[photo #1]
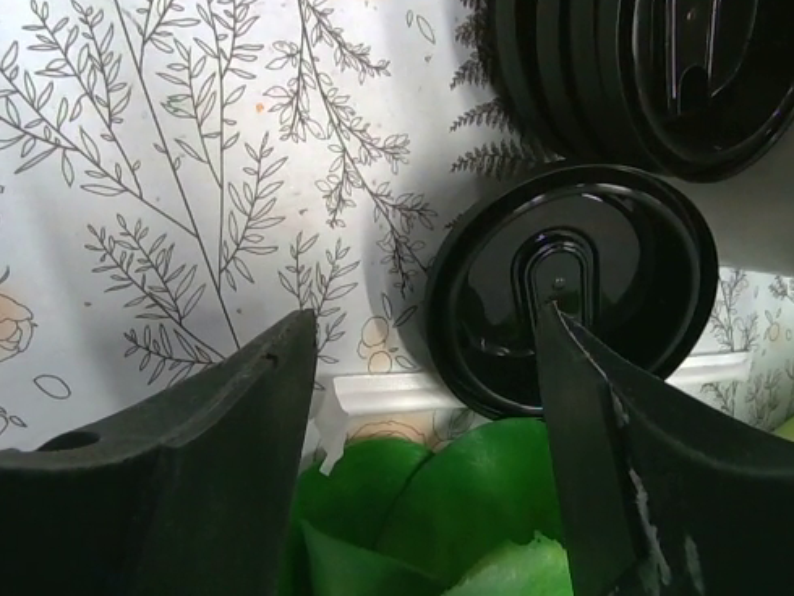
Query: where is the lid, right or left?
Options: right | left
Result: right
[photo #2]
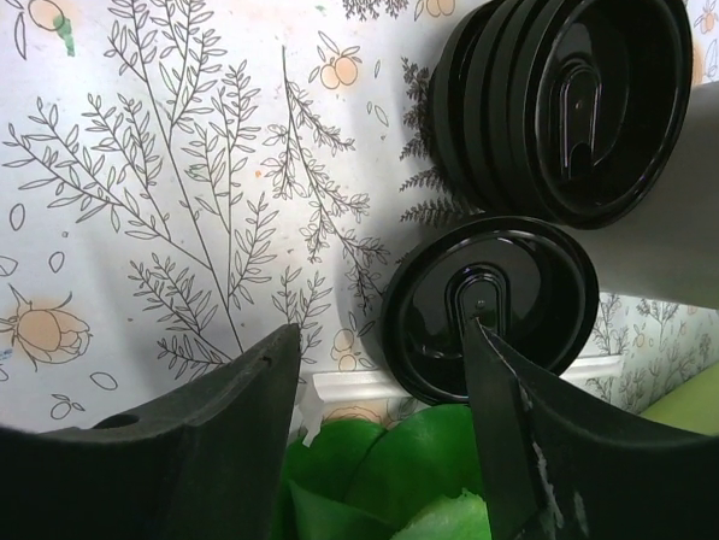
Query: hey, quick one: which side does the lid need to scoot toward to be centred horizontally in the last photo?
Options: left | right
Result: left
